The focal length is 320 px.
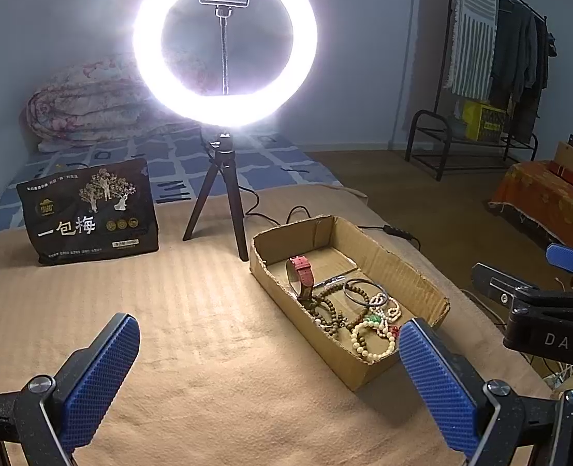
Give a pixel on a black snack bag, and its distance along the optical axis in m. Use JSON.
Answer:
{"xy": [92, 217], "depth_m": 0.456}

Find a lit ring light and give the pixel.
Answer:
[225,41]

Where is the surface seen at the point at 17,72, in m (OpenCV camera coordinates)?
(-0.973, -0.589, 0.740)

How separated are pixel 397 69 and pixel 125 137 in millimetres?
1793

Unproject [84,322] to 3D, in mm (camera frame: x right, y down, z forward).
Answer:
(-276, 125, 364)

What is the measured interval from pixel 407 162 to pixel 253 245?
6.065 feet

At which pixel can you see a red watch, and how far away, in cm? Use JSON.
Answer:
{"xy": [303, 272], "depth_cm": 41.0}

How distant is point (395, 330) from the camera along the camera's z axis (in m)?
0.396

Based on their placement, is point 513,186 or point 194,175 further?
point 513,186

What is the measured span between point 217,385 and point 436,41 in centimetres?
249.8

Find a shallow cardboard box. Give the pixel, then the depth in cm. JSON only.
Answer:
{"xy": [415, 279], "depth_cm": 42.6}

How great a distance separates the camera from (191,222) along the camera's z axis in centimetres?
54.8

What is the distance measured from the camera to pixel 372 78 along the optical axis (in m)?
1.883

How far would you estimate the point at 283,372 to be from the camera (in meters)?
0.346

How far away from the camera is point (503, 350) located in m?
0.378

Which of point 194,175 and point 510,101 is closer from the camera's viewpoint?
point 194,175

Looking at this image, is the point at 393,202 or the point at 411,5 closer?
the point at 393,202

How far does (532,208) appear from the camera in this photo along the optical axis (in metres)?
1.275

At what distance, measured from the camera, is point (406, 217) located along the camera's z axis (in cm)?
139.7

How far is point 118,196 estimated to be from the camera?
0.463 metres

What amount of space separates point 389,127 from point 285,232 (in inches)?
76.81
